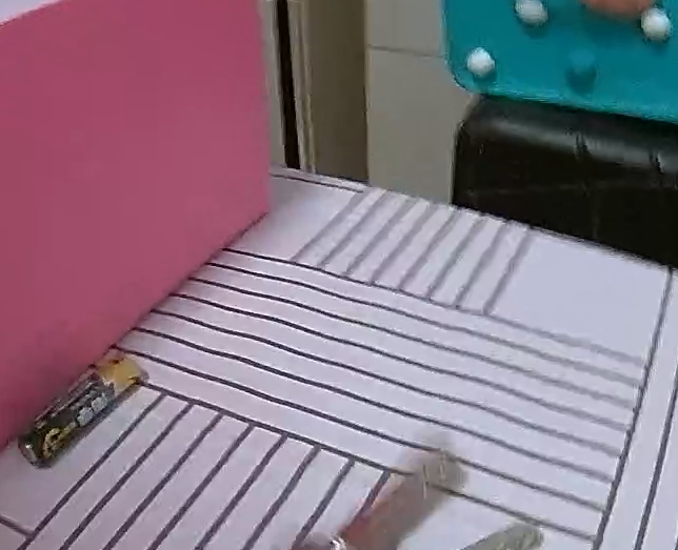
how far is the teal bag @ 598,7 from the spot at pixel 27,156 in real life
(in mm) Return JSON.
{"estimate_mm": 624}

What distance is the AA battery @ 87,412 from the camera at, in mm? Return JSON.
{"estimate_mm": 212}

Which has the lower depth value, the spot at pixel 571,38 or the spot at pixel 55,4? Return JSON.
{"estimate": "spot at pixel 55,4"}

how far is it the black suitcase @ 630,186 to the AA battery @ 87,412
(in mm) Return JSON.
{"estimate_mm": 627}

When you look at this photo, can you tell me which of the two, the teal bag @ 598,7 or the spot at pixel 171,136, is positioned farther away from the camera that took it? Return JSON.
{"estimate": "teal bag @ 598,7"}

